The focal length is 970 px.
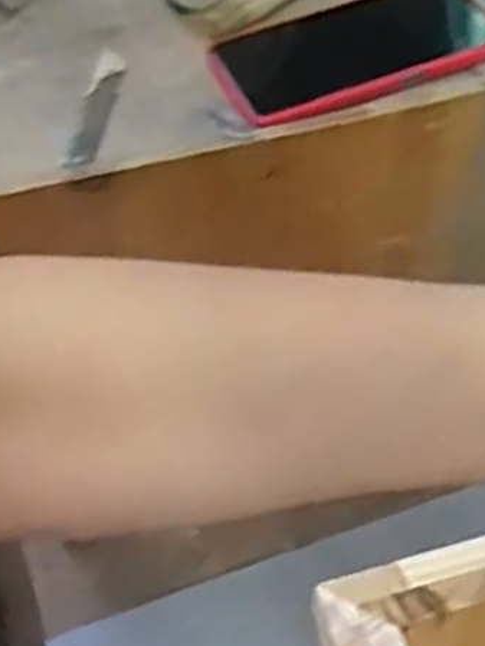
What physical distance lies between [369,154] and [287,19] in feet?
0.348

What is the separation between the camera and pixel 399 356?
10.81 inches

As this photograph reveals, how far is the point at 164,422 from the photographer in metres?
0.260

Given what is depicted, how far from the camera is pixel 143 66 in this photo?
0.564 meters

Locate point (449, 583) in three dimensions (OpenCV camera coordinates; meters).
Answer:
(0.058, 0.073, 0.269)

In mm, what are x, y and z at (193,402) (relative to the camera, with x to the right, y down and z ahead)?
(-13, 21, 261)

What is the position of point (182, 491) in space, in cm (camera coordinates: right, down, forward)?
(-1.7, 4.8, 27.7)

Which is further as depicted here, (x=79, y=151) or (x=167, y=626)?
(x=167, y=626)

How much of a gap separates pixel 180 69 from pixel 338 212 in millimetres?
123

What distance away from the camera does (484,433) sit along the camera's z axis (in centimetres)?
28.4

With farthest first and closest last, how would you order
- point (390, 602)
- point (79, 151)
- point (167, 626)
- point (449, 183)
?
point (167, 626) → point (449, 183) → point (79, 151) → point (390, 602)

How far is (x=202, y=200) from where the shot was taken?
1.743ft

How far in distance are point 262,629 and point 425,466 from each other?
0.458 m

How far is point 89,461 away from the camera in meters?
0.265

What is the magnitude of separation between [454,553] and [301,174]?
1.008 ft

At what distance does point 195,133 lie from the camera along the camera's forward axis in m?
0.524

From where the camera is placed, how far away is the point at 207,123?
52.6cm

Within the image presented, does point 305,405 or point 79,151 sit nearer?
point 305,405

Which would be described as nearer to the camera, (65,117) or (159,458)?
(159,458)

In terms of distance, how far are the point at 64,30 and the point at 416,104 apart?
216 millimetres

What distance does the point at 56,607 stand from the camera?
0.737m

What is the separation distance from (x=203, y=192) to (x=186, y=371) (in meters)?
0.277

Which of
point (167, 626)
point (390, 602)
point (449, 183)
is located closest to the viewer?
point (390, 602)
